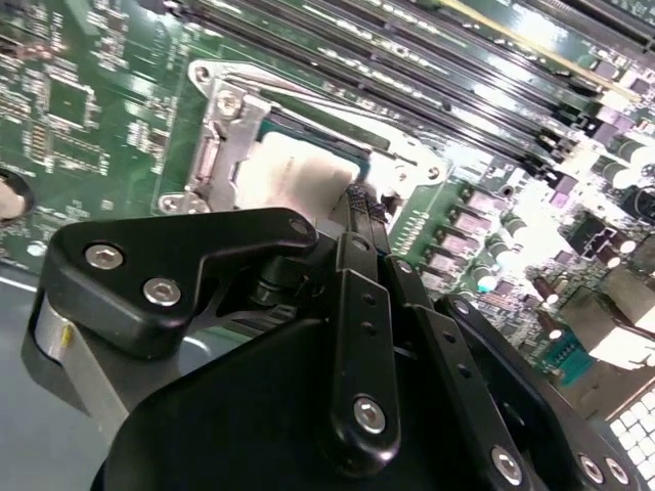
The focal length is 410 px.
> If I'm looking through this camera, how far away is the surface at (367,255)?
11.7 centimeters.
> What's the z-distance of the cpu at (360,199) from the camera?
15.8 centimeters.
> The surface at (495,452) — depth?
6.5 centimeters.
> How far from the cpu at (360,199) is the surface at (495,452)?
10.7 centimeters.
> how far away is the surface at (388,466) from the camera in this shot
6.3 centimeters.
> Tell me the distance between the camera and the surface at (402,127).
15.1 centimeters.
